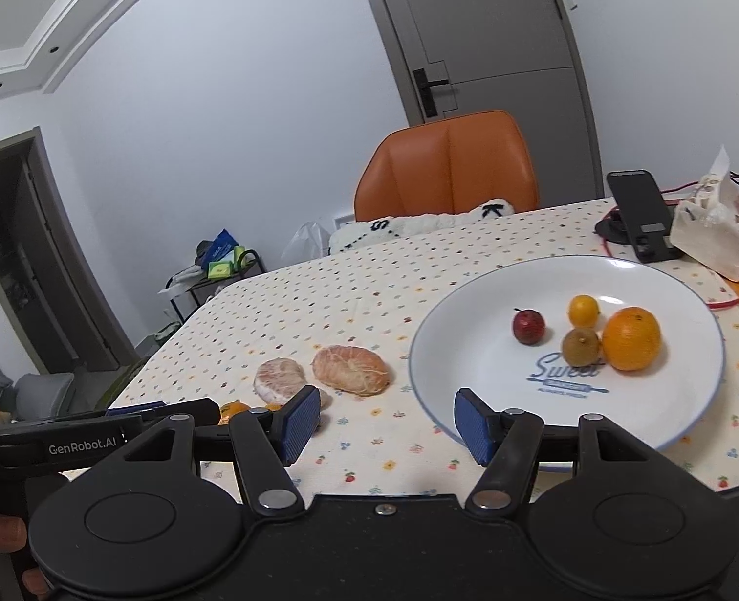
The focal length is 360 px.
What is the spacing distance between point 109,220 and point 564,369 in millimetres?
2805

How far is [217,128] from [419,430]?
197.8 cm

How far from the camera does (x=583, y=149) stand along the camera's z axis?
1.42 meters

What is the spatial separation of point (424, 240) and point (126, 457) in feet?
1.64

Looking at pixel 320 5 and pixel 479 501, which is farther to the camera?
pixel 320 5

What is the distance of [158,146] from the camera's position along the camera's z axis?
177.7cm

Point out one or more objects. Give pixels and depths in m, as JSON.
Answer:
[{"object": "big orange", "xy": [631, 338], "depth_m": 0.173}, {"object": "red fruit", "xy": [528, 326], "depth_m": 0.240}, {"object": "phone stand", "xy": [641, 218], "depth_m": 0.298}, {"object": "white plate", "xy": [477, 360], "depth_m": 0.249}, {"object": "kiwi", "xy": [580, 346], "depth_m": 0.198}]

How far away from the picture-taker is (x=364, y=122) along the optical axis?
158.5cm

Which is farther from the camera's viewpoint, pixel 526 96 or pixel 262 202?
pixel 262 202

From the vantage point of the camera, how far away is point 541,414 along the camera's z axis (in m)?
0.19

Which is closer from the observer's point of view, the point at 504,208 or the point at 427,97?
the point at 504,208

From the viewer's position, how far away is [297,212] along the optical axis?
1.86 m

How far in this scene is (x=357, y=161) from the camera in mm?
1686

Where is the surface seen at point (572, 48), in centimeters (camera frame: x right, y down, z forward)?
(90.9, -116.4, 117.6)

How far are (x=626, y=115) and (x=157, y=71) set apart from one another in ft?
7.78

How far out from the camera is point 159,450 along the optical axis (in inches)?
2.91

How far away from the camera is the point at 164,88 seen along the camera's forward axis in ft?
5.23

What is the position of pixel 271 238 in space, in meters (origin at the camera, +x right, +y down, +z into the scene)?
(-0.542, -0.345, 1.959)
